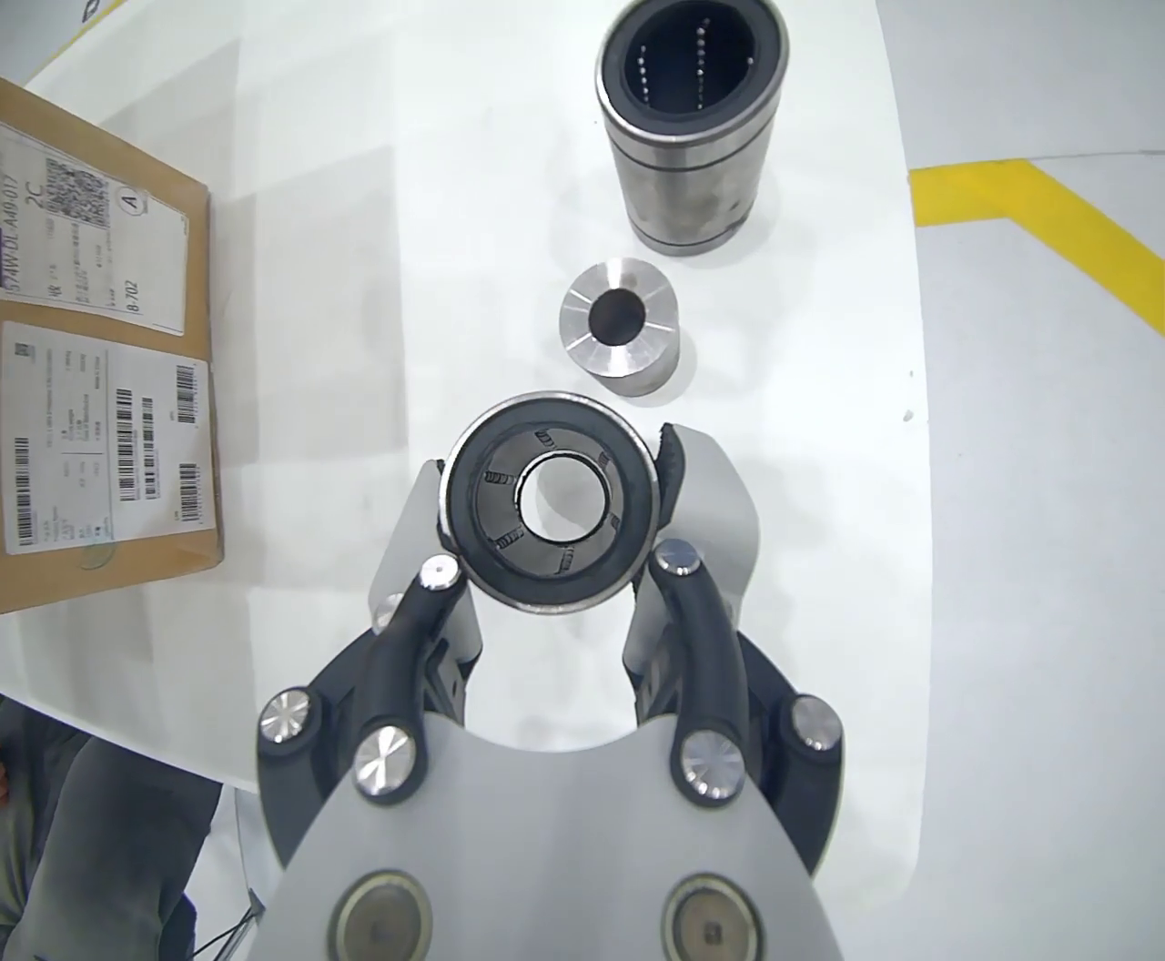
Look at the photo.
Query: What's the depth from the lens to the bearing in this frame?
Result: It's roughly 100 millimetres from the lens.
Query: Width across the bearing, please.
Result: Around 48 millimetres, I'd say.
